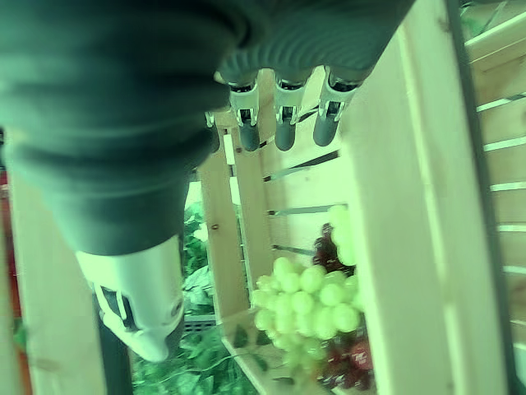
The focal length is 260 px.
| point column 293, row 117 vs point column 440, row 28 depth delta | 4 centimeters |
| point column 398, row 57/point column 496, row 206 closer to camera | point column 398, row 57 |
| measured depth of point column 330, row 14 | 6 centimeters |
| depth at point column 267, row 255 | 50 centimeters |
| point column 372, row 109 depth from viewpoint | 11 centimeters |
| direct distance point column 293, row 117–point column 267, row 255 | 36 centimeters |
